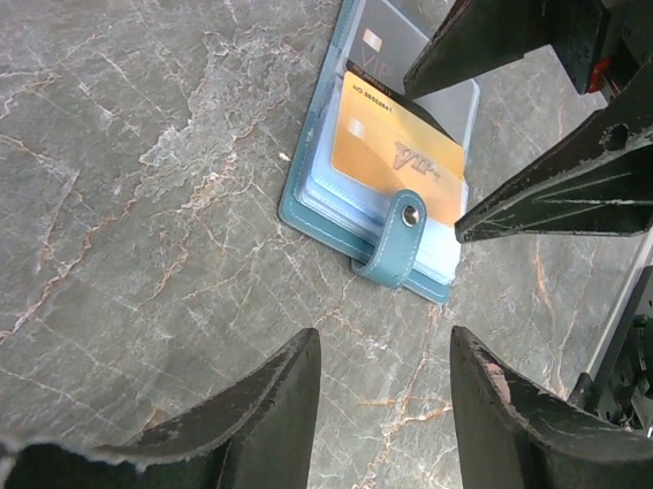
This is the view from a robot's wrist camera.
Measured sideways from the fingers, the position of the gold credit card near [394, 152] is 0.5 centimetres to the right.
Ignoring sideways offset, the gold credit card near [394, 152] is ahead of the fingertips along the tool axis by 12.4 centimetres.
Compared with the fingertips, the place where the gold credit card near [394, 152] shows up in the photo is higher.
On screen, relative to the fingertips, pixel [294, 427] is lower.
